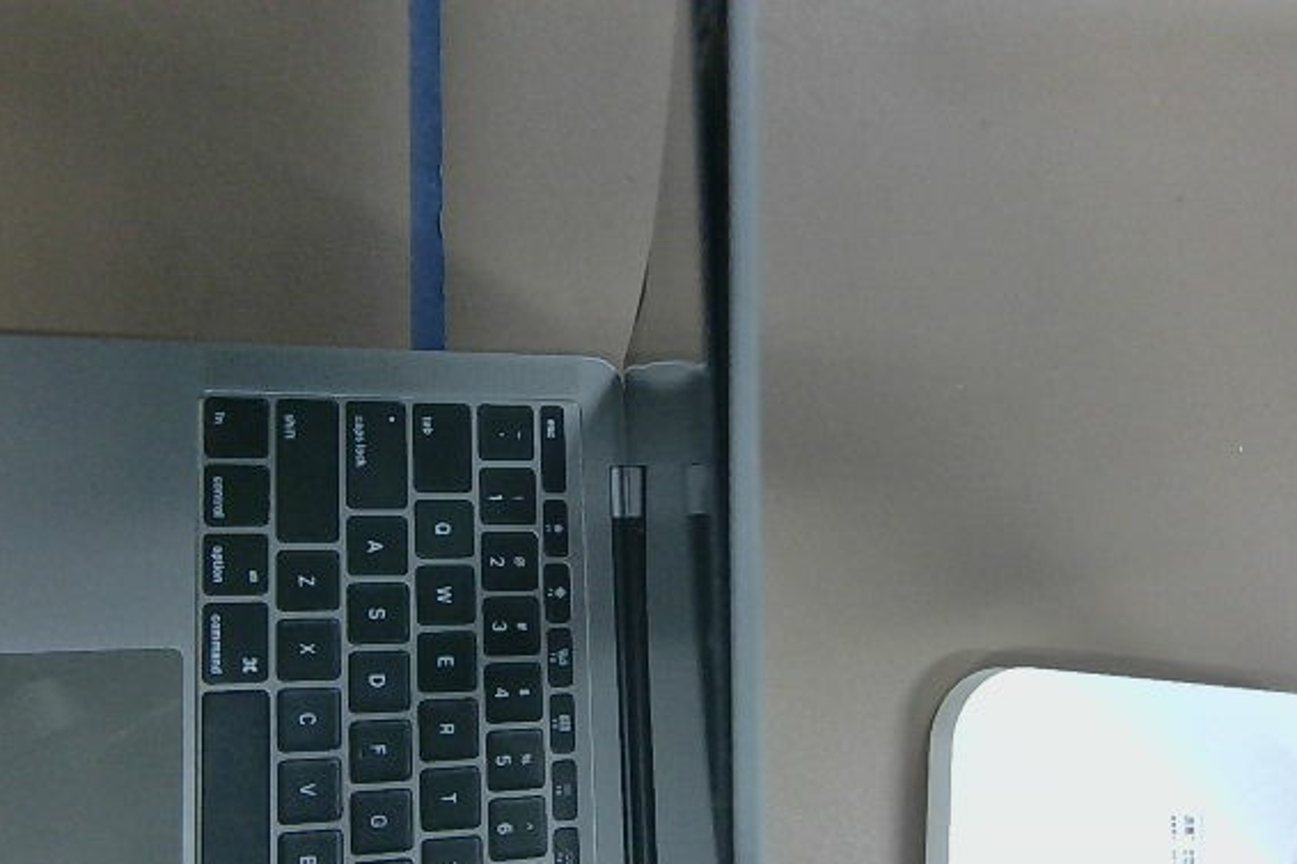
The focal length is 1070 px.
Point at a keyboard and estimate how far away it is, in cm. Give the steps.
Pixel: (392, 700)
Edges: (200, 747), (576, 747)
Apparent size = 576 - 200 = 376 px
Actual size: about 10.2 cm
Distance = focal length * actual size / apparent size = 1070 * 10.2 / 376 = 29.0 cm
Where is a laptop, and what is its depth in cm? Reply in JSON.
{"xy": [342, 773], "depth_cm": 29.3}
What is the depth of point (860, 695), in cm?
34.3
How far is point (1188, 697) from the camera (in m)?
0.364
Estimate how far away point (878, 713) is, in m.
0.344
